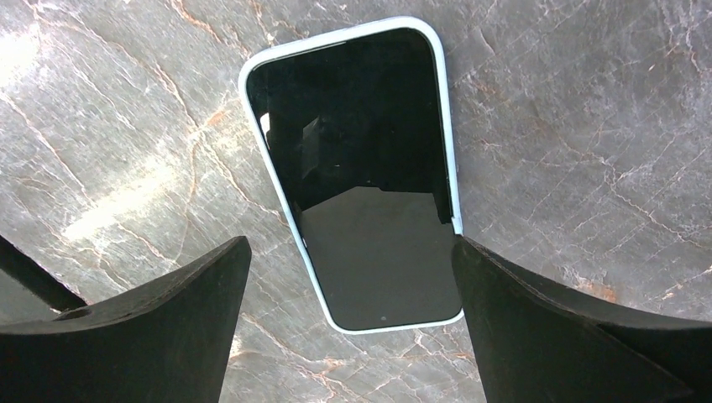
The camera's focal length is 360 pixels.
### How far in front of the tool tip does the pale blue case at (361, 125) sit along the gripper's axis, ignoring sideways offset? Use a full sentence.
Along the tool axis, the pale blue case at (361, 125) sits beyond the tool tip by 3.5cm.

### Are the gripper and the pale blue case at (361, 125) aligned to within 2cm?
no

